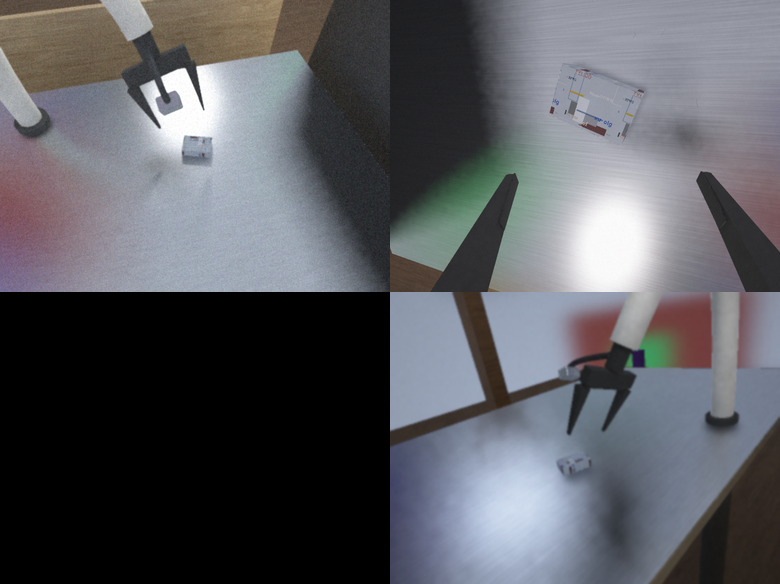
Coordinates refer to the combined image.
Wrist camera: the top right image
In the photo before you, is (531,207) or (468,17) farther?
(531,207)

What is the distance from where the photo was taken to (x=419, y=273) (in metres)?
1.999

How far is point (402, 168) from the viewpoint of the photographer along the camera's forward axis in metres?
0.346

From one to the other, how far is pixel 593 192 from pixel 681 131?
11.3 centimetres

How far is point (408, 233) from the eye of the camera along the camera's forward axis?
0.401 metres

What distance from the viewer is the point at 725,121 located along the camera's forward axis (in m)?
0.183

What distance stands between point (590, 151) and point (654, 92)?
0.086 meters

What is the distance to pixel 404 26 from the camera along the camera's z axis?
26.0cm

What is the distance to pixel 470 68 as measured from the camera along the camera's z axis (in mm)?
248

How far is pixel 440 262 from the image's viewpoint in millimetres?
397

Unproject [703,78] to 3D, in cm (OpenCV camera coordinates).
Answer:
(9.7, -5.5, 17.8)

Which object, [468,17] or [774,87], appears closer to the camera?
[774,87]

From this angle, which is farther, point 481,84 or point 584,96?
point 481,84

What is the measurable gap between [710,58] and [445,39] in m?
0.273

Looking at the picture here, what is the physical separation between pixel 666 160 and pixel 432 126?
0.302m

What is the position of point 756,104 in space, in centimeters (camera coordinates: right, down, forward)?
(13.5, -3.3, 17.2)

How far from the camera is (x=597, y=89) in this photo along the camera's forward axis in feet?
0.606
